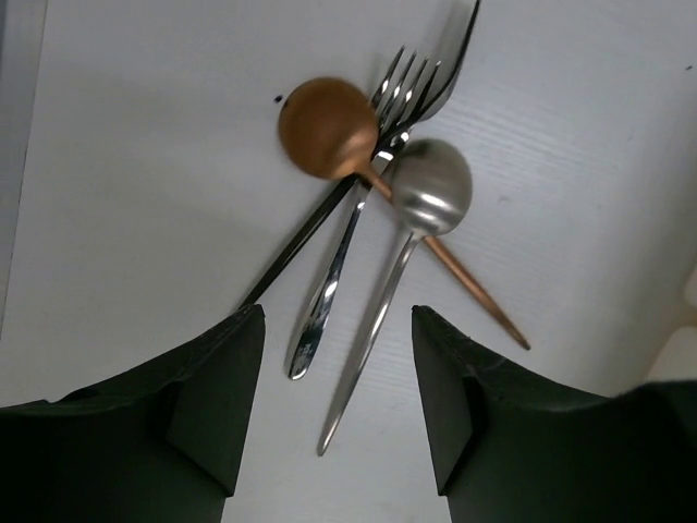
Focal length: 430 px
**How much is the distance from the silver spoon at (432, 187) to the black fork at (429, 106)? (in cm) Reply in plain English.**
The black fork at (429, 106) lies at a distance from the silver spoon at (432, 187) of about 4.1 centimeters.

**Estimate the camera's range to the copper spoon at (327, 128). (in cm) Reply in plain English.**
In this image, the depth of the copper spoon at (327, 128) is roughly 21.1 centimeters.

